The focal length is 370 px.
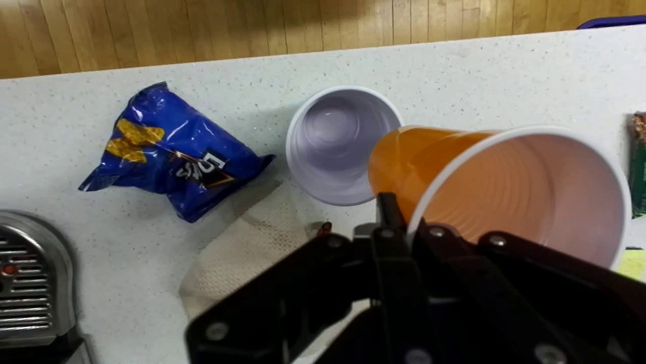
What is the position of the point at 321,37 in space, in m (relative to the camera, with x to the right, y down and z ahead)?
(-0.013, -0.468, 1.201)

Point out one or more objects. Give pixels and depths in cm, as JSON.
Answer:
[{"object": "cup", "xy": [524, 187], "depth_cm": 19.3}]

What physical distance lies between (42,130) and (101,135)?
55 millimetres

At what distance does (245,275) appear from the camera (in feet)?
1.241

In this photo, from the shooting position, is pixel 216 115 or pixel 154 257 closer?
pixel 216 115

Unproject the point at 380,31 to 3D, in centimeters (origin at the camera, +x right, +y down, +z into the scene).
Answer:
(18.0, -49.2, 121.2)

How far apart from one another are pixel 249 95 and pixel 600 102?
39.5cm

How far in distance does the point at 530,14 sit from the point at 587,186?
1332 millimetres

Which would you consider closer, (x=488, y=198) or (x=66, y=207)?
(x=488, y=198)

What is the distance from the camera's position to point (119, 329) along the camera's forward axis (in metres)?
0.446

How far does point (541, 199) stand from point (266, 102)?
274 millimetres

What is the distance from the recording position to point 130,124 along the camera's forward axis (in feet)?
1.059

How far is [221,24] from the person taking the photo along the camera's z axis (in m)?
1.164

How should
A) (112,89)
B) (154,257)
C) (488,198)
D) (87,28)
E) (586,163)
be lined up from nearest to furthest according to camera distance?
(586,163), (488,198), (112,89), (154,257), (87,28)

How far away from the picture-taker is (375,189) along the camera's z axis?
0.209 m

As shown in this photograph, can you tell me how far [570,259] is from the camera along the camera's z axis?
11.0 centimetres

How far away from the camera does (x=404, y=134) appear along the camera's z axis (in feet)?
0.721

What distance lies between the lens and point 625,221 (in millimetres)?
156
